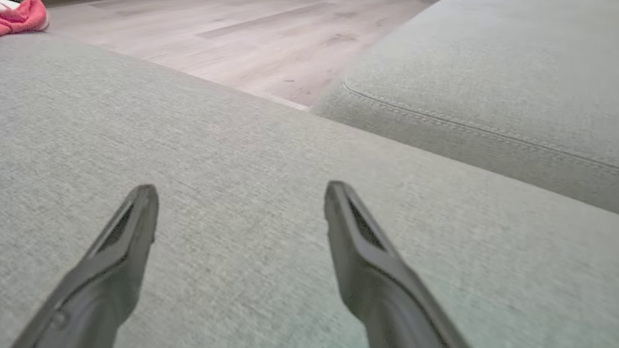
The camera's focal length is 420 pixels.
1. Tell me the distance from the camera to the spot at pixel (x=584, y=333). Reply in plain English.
The range from the camera to the spot at pixel (x=584, y=333) is 142 millimeters.
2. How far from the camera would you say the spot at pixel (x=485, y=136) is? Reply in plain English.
In this image, the depth of the spot at pixel (x=485, y=136) is roughly 406 millimeters.
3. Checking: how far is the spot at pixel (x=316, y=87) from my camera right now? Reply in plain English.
The picture puts the spot at pixel (x=316, y=87) at a depth of 1355 millimeters.
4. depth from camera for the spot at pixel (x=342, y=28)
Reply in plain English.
Seen from the camera, the spot at pixel (x=342, y=28) lies at a depth of 2067 millimeters.
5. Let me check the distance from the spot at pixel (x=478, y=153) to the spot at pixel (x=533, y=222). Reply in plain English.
The distance separating the spot at pixel (x=478, y=153) and the spot at pixel (x=533, y=222) is roughly 216 millimeters.
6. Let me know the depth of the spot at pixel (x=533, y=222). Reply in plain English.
From the viewpoint of this photo, the spot at pixel (x=533, y=222) is 200 millimeters away.
